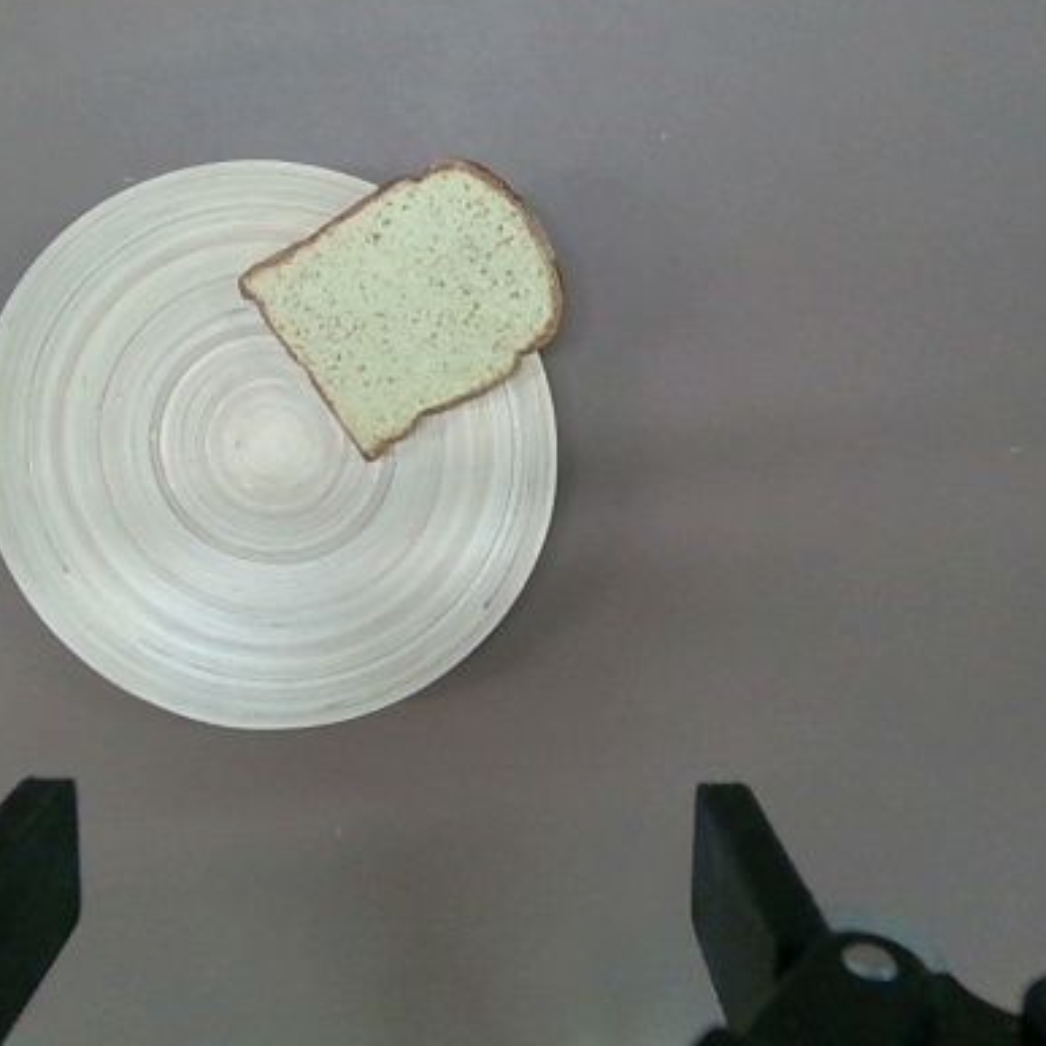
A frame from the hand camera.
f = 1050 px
Ignore everything else; how wide is the bread at (422, 295) in cm? Roughly is fine.
14 centimeters
What distance is there between the bread at (422, 295) and the plate at (193, 525) in cm? Roughly is fine.
19 centimeters
